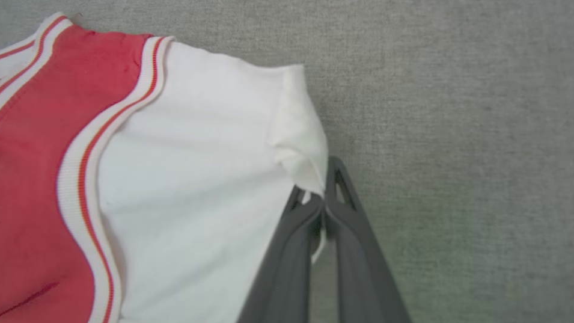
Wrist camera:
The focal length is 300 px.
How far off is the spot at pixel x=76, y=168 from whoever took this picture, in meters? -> 0.154 meters.
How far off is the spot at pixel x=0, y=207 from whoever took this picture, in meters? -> 0.163 meters.
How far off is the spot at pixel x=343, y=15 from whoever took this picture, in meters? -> 0.146 meters.
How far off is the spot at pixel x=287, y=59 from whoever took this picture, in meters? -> 0.147 meters.
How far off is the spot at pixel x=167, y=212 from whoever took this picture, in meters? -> 0.139 meters.
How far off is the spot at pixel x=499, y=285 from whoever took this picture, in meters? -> 0.108 meters.
